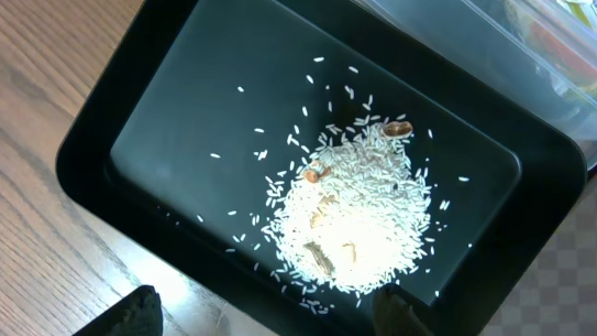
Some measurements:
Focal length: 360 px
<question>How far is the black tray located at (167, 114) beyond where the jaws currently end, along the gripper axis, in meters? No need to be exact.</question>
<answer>The black tray located at (167, 114) lies ahead of the gripper tips, along the gripper axis, by 0.17 meters.</answer>
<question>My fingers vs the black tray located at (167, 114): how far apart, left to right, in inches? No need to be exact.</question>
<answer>The off-center distance of the black tray located at (167, 114) from the gripper centerline is 3 inches left.</answer>
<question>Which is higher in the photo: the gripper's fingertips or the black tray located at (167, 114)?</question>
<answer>The black tray located at (167, 114) is higher in the photo.</answer>
